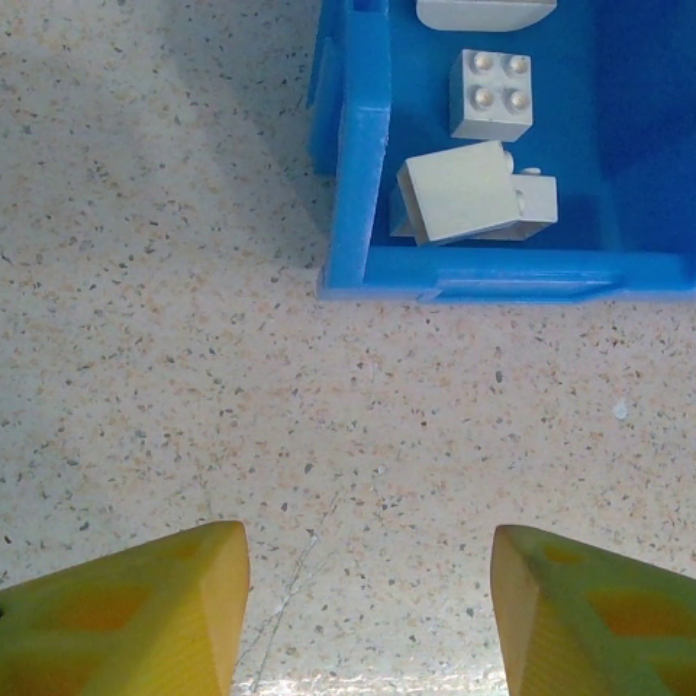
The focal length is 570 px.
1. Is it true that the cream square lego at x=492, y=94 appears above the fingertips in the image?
Yes.
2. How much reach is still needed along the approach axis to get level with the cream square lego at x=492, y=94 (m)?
About 0.195 m.
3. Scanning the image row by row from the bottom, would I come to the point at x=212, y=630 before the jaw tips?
Yes.
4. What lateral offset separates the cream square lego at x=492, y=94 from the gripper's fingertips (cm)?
For the cream square lego at x=492, y=94: 5.1 cm to the right.
